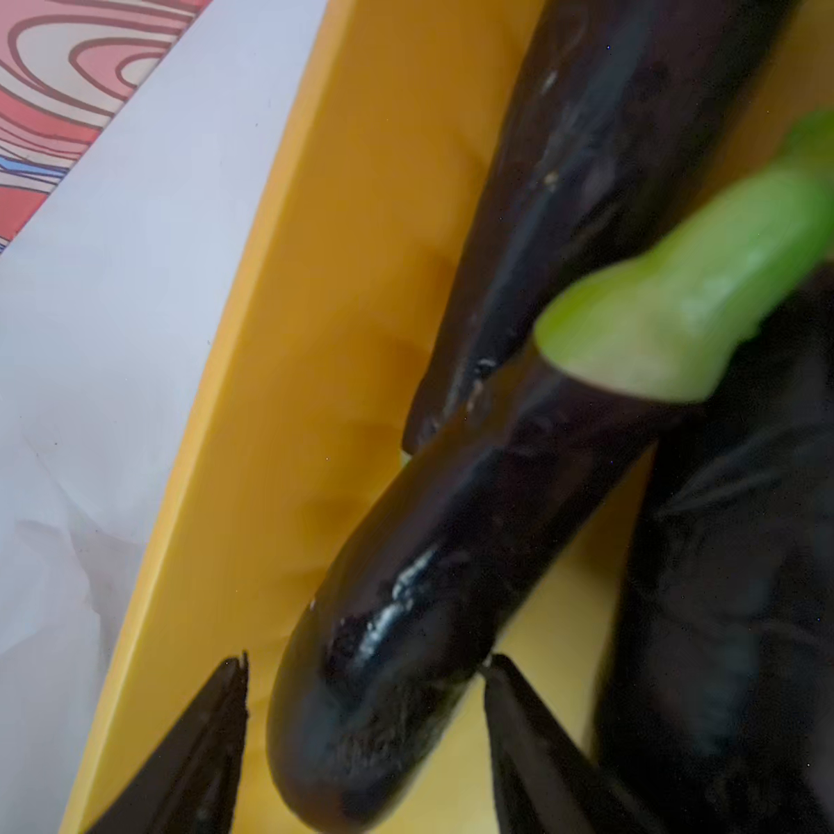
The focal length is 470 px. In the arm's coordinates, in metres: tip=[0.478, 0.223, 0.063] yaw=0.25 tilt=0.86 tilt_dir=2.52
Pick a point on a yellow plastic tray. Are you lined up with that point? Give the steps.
Yellow plastic tray: at (244, 434)
Where the gripper would land if lowered straight down: (372, 682)
Error right in the image ≈ -0.024 m
Error up in the image ≈ 0.047 m
Image right, in the arm's axes = (cos(yaw), sin(yaw)) = (cos(0.25), sin(0.25)) = (0.969, 0.247)
Image up, in the arm's axes = (-sin(yaw), cos(yaw)) = (-0.247, 0.969)
Move = error right × image right + error up × image up = -0.024 × (0.969, 0.247) + 0.047 × (-0.247, 0.969) = (-0.035, 0.040) m
Goal = tip + move = (0.478, 0.223) + (-0.035, 0.040) = (0.443, 0.263) m
Length of the move = √((-0.035)² + 0.040²) = 0.053 m
Lined up (within 0.02 m)? 0.053 ≥ 0.02, so no
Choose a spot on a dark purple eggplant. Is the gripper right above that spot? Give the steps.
Dark purple eggplant: at (412, 612)
Where the gripper would land if lowered straight down: (372, 682)
Error right in the image ≈ 0.017 m
Error up in the image ≈ 0.017 m
Image right, in the arm's axes = (cos(yaw), sin(yaw)) = (cos(0.25), sin(0.25)) = (0.969, 0.247)
Image up, in the arm's axes = (-sin(yaw), cos(yaw)) = (-0.247, 0.969)
Move = error right × image right + error up × image up = 0.017 × (0.969, 0.247) + 0.017 × (-0.247, 0.969) = (0.012, 0.021) m
Goal = tip + move = (0.478, 0.223) + (0.012, 0.021) = (0.490, 0.244) m
Length of the move = √(0.012² + 0.021²) = 0.024 m
Lined up (within 0.02 m)? 0.024 ≥ 0.02, so no
